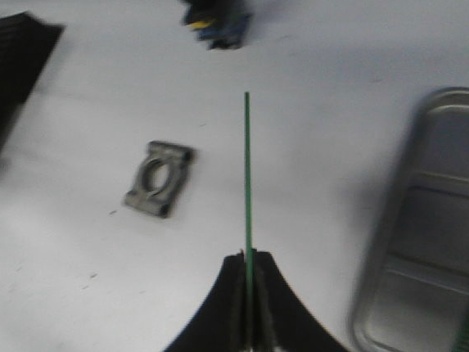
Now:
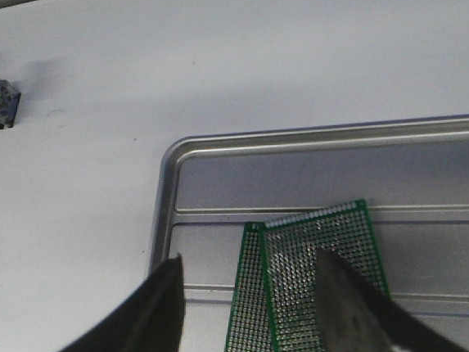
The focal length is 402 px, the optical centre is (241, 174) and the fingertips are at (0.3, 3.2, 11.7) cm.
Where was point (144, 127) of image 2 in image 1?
[390, 68]
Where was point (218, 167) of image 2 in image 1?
out of view
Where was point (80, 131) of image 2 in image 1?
[312, 63]
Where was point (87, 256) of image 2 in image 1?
[302, 198]
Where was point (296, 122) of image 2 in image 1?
out of view
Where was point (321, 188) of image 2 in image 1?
out of view
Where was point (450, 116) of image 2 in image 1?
out of view
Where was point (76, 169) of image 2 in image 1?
[303, 104]
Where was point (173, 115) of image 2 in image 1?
[430, 60]
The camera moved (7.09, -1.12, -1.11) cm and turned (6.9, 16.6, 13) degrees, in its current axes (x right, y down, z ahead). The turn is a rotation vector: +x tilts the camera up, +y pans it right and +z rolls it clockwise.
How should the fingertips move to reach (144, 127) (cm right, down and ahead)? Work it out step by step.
Same point in image 1: (390, 68)
Lens distortion: small
Without the rotation = (390, 68) rotated by (-6.9, -16.6, -13) degrees = (246, 107)
Shift in x = 246 - 144 = 102 px
Pixels from centre = 246 - 241 = 5 px
Depth = (focal length * move right - pixels from centre * move ahead) / shift = (402 * 7.09 - 5 * (-1.11)) / 102 = (2850.18 - (-5.55)) / 102 = 2855.73 / 102 = 28.0 cm
Right of the camera = (x - centre x) * depth / focal length = (144 - 241) * 28.0 / 402 = -6.8 cm
Down from the camera = (y - centre y) * depth / focal length = (127 - 174) * 28.0 / 402 = -3.3 cm
Offset = (right, down, depth) - fingertips = (-6.8, -3.3, 28.0) - (0.3, 3.2, 11.7) = (-7.1, -6.5, 16.3) cm
Between the fingers? no
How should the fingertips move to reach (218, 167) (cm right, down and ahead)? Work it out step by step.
Same point in image 1: out of view, so can't triangulate
Estimated depth: about 25.5 cm
Right of the camera = (x - centre x) * depth / focal length = (218 - 241) * 25.5 / 402 = -1.5 cm
Down from the camera = (y - centre y) * depth / focal length = (167 - 174) * 25.5 / 402 = -0.4 cm
Offset = (right, down, depth) - fingertips = (-1.5, -0.4, 25.5) - (0.3, 3.2, 11.7) = (-1.8, -3.6, 13.8) cm
Between the fingers? no
